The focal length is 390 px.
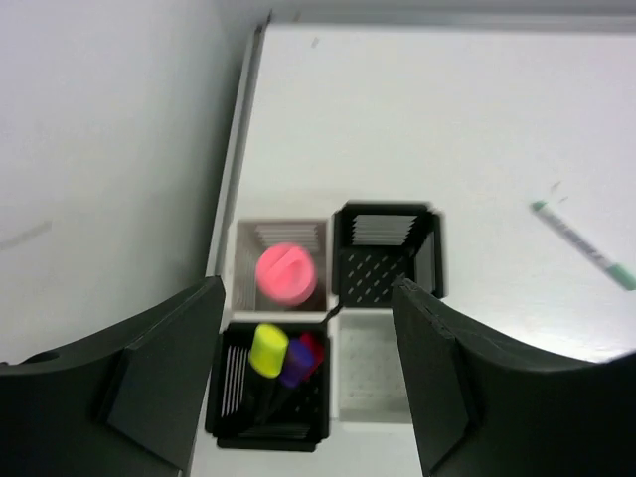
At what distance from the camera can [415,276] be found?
382 mm

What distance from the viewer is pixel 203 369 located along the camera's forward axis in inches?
5.03

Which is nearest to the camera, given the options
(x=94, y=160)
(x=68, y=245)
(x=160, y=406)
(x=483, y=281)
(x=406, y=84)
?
(x=160, y=406)

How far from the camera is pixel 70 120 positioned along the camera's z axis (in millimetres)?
305

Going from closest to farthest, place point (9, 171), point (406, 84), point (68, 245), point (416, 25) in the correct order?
point (9, 171), point (68, 245), point (406, 84), point (416, 25)

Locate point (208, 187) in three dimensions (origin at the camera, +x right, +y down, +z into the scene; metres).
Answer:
(-0.171, -0.077, 0.584)

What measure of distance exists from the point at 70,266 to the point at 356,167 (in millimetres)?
294

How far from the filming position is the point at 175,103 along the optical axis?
0.47 meters

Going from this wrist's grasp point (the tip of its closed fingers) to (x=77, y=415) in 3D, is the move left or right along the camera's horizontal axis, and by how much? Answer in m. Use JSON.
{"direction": "left", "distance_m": 0.034}

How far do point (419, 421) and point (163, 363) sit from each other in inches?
2.84

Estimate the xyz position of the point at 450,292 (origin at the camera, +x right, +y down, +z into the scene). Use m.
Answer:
(0.129, 0.054, 0.390)

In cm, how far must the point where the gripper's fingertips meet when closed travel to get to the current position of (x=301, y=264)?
12.7

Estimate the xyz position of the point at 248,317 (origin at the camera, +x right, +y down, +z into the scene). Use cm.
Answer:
(-5.3, 5.8, 28.6)

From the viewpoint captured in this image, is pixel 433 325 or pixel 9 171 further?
pixel 9 171

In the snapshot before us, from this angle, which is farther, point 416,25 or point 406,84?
point 416,25

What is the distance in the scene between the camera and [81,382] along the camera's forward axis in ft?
0.21

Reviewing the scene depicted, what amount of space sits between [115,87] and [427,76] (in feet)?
1.14

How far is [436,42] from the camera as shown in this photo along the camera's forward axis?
49.3 cm

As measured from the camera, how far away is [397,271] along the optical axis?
1.307 feet

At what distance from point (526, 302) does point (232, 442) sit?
0.982 feet

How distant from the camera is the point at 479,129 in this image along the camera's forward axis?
44.8 cm

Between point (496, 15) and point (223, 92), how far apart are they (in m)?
0.41

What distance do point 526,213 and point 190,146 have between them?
0.42m

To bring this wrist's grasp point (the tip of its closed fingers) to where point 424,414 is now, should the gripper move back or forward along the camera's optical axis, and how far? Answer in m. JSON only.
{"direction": "back", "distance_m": 0.043}

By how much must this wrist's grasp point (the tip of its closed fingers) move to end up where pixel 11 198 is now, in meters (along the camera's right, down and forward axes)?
(-0.201, -0.046, 0.108)

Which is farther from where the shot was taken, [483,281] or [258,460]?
[483,281]

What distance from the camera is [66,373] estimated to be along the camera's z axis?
62 mm
